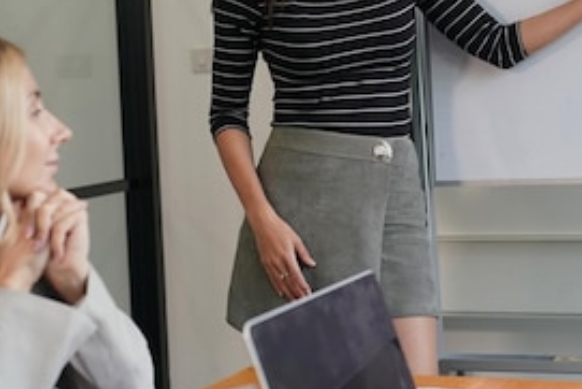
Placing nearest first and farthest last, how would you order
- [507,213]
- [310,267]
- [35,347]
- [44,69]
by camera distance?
[35,347] < [310,267] < [507,213] < [44,69]

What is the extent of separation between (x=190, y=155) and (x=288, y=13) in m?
1.50

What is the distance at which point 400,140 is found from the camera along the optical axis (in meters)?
2.51

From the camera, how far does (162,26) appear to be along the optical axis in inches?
154

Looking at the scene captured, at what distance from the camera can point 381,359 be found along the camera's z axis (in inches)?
52.7

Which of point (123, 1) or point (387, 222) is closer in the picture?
point (387, 222)

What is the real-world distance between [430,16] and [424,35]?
0.10 m

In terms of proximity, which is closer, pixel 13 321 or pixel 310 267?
pixel 13 321

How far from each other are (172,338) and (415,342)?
164 cm

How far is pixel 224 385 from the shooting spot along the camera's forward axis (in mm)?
1774

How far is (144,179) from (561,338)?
1.47 meters

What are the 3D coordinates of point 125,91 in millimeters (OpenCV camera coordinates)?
(-513, -324, 3931)

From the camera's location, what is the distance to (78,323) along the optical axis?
138 cm

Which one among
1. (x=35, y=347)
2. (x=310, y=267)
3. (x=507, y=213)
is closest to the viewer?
(x=35, y=347)

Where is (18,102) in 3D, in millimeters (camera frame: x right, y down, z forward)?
(-310, -107, 1458)

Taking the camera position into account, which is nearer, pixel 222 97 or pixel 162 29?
pixel 222 97

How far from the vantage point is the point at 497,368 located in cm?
280

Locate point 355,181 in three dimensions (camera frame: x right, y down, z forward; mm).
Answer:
(128, -26, 2465)

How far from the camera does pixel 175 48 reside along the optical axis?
3896 millimetres

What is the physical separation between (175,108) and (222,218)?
0.38 metres

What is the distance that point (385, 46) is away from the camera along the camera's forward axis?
8.09 feet

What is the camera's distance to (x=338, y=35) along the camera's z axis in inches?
96.4

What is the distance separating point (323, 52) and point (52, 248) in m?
1.12
